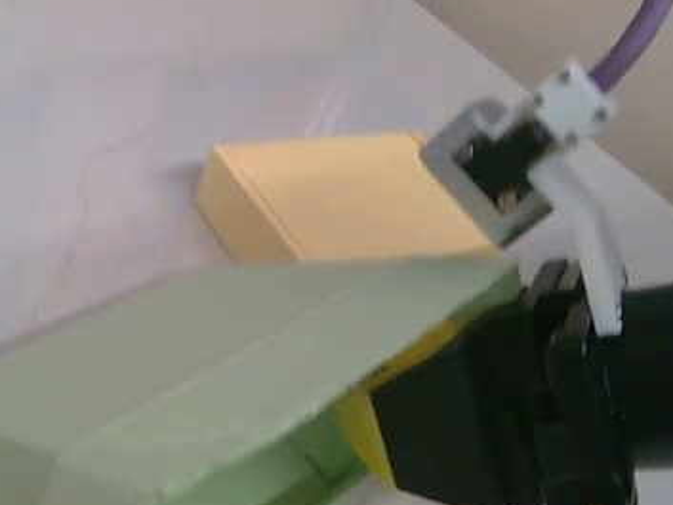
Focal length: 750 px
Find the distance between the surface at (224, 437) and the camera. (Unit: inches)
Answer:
It's 6 inches away.
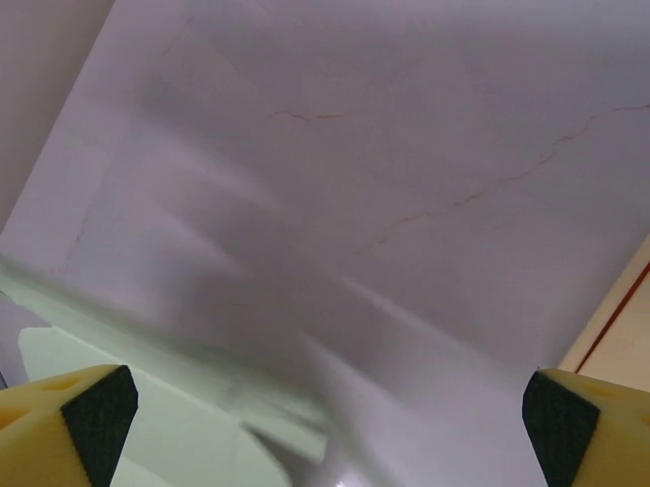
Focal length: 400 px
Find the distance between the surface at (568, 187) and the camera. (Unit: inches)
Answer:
It's 9 inches away.
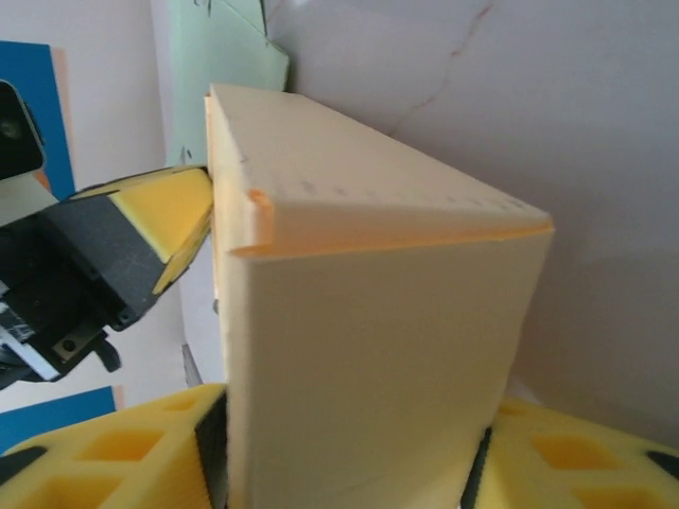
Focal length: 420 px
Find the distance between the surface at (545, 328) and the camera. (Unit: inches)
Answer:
It's 4 inches away.
